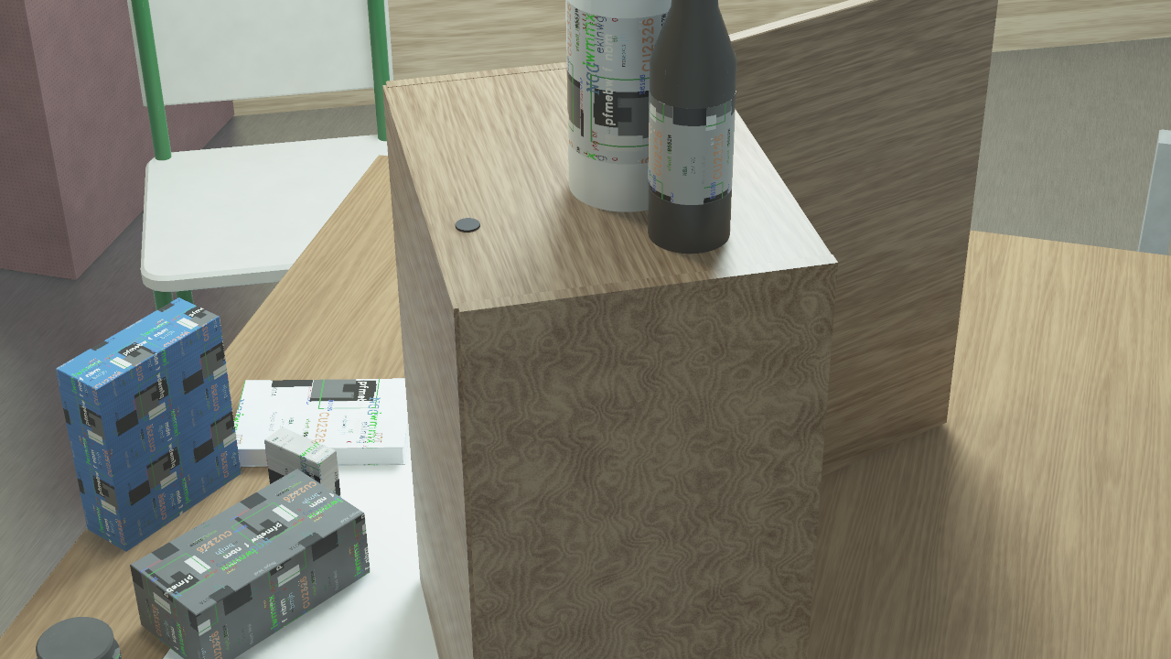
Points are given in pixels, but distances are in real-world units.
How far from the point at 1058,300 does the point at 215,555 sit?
1.095 m

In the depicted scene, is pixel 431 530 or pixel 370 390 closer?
pixel 431 530

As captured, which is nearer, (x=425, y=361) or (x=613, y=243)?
(x=613, y=243)

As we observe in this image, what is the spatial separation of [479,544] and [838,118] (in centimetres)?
60.2

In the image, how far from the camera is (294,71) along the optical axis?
3.124 m

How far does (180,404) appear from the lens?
189.1cm

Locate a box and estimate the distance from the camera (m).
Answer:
(251, 568), 1.756 m

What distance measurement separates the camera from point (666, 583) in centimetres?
144.3

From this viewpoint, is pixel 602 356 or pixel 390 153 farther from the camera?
pixel 390 153

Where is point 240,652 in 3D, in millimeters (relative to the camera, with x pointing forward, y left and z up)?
(1768, 329, -307)

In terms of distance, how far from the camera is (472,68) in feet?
14.263

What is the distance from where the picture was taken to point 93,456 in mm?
1850

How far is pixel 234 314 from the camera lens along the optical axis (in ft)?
11.814

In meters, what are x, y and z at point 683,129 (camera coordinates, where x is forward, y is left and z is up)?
(1.273, -0.067, 0.137)

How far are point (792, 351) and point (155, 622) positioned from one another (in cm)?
75.7

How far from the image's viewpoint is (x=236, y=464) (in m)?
1.994

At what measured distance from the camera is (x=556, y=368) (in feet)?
4.292

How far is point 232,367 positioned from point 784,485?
3.121 ft
